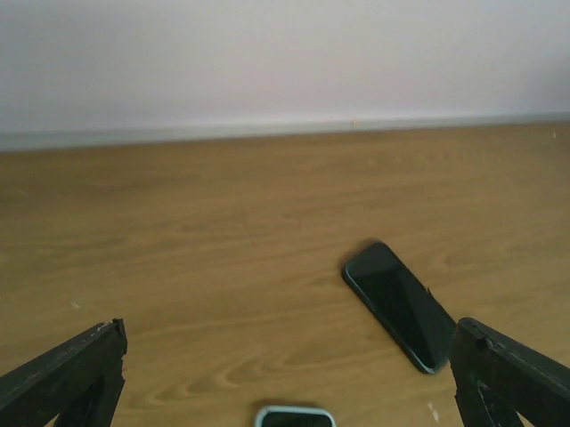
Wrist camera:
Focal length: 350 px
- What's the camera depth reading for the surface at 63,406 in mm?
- roughly 71 mm
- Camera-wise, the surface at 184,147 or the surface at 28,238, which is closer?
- the surface at 28,238
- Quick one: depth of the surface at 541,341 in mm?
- roughly 434 mm
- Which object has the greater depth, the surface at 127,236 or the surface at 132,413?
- the surface at 127,236
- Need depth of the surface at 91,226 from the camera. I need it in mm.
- roughly 373 mm
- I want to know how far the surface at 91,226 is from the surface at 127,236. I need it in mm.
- roughly 40 mm
